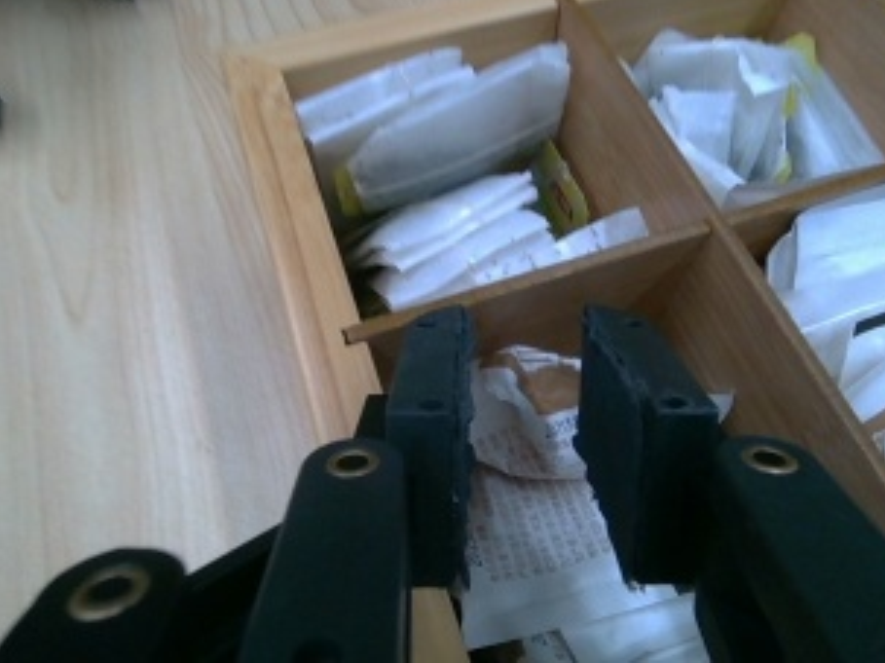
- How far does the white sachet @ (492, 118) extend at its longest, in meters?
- Roughly 0.061 m at its longest.
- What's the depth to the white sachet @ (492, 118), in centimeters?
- That's 14.9 cm.
